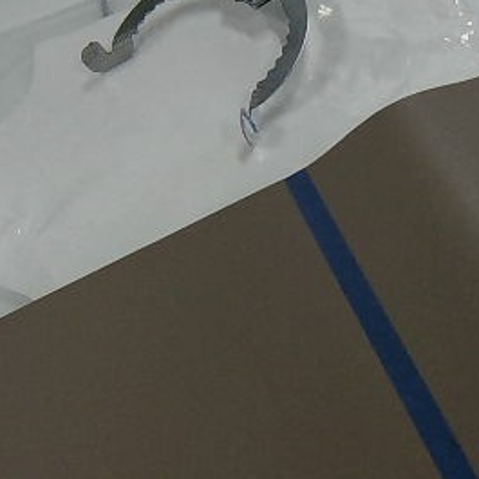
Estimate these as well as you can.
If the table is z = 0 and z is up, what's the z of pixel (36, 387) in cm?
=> approx. 10.5 centimeters
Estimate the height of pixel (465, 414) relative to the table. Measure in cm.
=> approx. 10.7 centimeters
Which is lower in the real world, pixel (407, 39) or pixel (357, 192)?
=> pixel (407, 39)
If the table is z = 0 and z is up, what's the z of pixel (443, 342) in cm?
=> approx. 10.7 centimeters
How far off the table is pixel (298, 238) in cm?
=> approx. 10.7 centimeters
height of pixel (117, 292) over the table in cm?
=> approx. 10.6 centimeters
